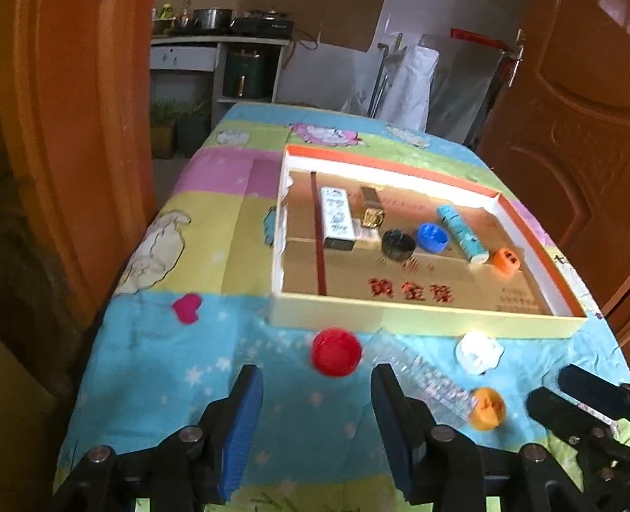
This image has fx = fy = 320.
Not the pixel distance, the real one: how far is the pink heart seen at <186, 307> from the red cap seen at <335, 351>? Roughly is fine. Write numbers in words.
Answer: One hundred one millimetres.
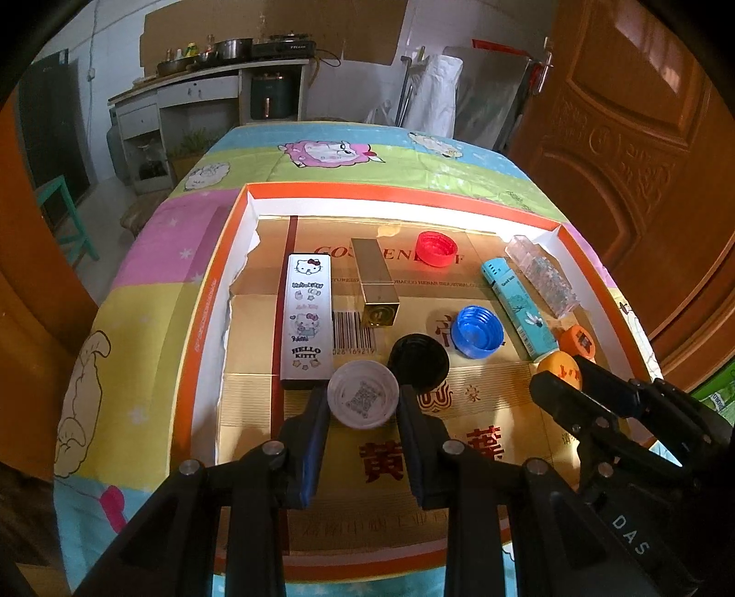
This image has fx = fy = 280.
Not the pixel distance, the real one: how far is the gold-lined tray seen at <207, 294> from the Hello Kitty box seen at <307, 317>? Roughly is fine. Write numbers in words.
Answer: Fifty-three millimetres.
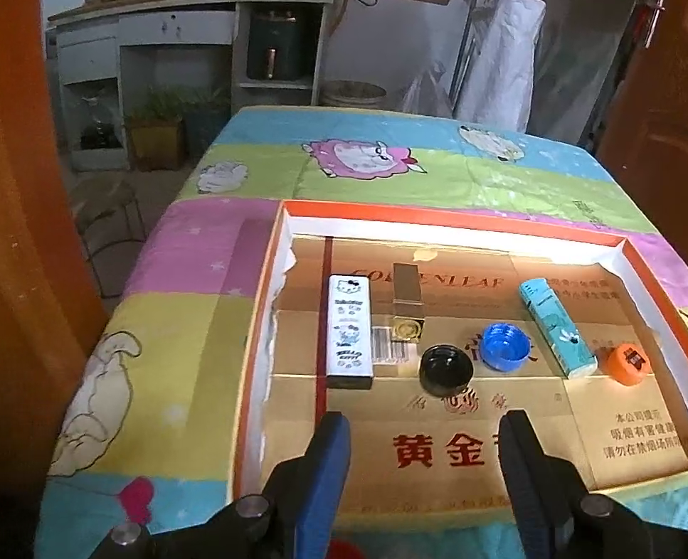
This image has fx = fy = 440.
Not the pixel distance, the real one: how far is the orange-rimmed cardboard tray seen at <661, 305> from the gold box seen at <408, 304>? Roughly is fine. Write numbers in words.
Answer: Two hundred nine millimetres.
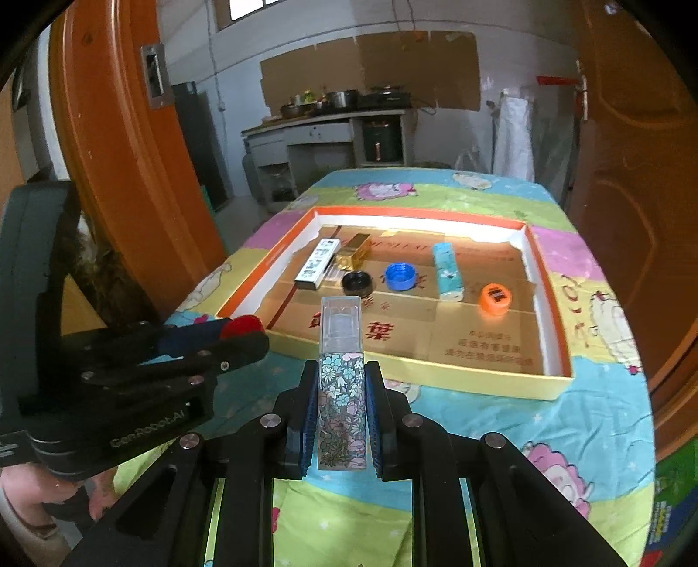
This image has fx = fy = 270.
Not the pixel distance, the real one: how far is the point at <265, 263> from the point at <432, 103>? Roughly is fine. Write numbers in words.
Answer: Two thousand nineteen millimetres.
